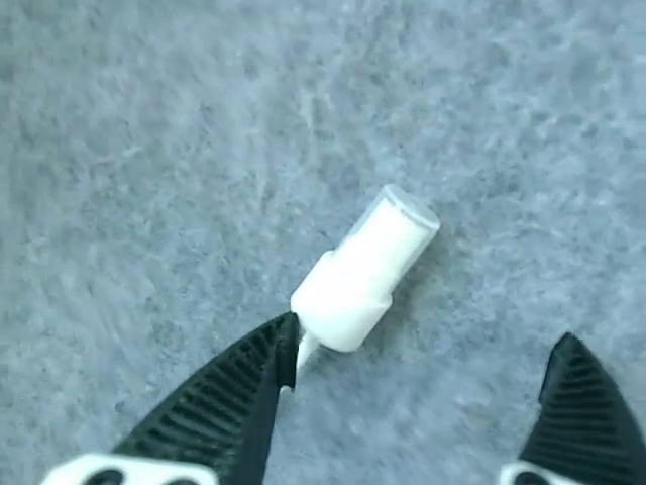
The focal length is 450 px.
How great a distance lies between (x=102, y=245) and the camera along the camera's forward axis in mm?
153

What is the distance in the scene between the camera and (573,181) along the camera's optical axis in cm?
10.8

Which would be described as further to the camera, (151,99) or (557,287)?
(151,99)

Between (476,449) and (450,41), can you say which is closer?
(450,41)

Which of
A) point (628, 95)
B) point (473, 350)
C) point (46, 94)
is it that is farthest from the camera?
point (46, 94)

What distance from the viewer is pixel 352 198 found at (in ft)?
0.41

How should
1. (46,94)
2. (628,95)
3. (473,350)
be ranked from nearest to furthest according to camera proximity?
(628,95) → (473,350) → (46,94)

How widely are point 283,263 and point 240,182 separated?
0.03 metres

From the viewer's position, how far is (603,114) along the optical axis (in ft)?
0.34

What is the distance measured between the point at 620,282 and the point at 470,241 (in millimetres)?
36

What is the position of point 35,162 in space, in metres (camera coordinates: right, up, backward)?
(-0.100, 0.027, -0.154)

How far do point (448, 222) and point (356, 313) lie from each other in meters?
0.03

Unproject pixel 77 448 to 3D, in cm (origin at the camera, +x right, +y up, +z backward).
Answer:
(-10.2, -8.1, -18.0)

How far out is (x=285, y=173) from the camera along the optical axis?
12.9 centimetres

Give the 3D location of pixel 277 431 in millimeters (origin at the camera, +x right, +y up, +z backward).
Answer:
(-19, -62, -150)

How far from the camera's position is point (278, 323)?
11.6 cm

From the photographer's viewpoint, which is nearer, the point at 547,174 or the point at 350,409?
the point at 547,174

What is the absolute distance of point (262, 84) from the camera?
0.12 metres

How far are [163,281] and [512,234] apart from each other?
0.11 metres

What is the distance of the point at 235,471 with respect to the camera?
0.08 metres

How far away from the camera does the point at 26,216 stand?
0.526ft

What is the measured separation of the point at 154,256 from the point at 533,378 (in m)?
0.12

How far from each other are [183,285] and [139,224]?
0.94 inches
